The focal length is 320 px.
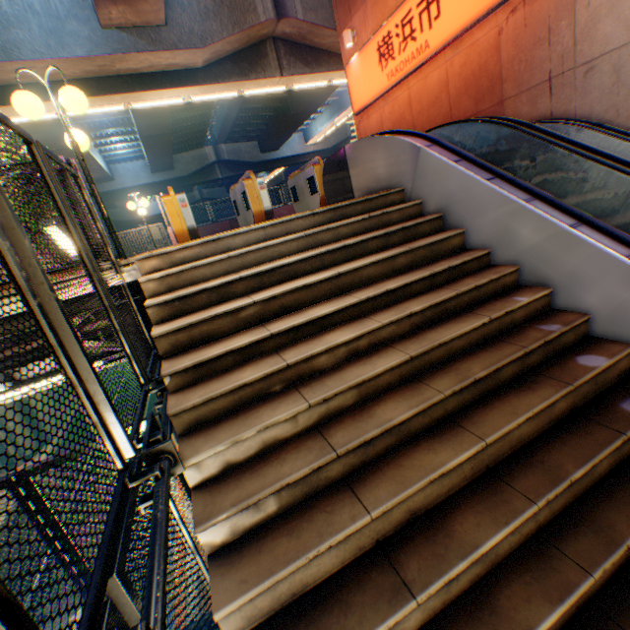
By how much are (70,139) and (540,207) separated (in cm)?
567

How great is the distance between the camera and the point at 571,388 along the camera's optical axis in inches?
104

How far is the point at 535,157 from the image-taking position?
4938 millimetres

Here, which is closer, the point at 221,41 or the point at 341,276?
the point at 341,276

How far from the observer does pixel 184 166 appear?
31.5 metres

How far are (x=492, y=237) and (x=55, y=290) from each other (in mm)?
4320

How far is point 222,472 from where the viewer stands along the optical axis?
2.36 metres

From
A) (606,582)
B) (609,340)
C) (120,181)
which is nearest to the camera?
(606,582)

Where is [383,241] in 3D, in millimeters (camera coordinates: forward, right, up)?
(4199, 912, 978)

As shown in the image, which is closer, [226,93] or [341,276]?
[341,276]

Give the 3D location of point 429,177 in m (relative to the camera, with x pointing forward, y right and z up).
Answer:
(4.45, 1.62, 1.94)

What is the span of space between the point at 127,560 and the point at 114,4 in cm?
1484

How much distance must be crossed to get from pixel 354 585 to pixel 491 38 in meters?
10.2

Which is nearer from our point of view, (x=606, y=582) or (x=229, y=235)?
(x=606, y=582)

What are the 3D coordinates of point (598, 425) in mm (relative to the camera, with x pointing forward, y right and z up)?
(2545, 2286, -895)

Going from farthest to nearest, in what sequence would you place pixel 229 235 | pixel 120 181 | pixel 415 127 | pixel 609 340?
1. pixel 120 181
2. pixel 415 127
3. pixel 229 235
4. pixel 609 340

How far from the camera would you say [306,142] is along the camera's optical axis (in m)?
35.4

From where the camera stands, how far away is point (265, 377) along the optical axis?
2.74m

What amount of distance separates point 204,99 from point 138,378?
52.9 ft

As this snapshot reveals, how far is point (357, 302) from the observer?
3.35 m

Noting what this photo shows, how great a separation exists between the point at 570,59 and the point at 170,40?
12618 millimetres

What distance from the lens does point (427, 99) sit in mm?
9164

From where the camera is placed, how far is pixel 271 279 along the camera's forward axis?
3.70 metres
